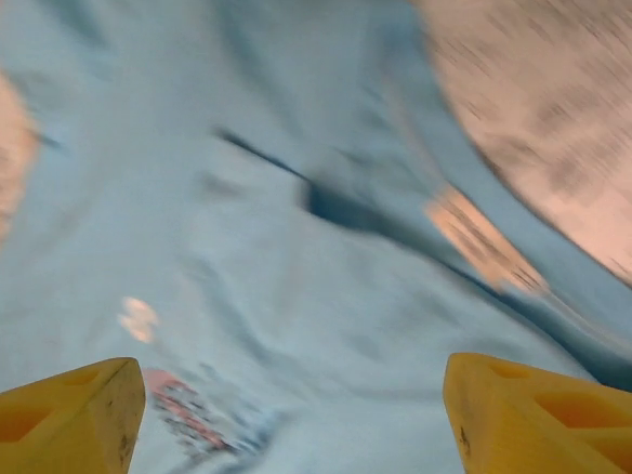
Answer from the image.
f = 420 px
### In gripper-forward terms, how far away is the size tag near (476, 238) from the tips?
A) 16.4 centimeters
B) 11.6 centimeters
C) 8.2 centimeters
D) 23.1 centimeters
C)

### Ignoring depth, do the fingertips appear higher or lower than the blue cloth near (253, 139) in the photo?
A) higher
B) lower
B)

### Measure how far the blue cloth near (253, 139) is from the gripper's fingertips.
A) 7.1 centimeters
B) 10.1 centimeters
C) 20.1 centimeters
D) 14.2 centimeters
D)

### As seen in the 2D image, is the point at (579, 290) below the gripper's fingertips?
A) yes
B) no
B)

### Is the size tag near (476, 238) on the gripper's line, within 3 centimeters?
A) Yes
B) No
B)

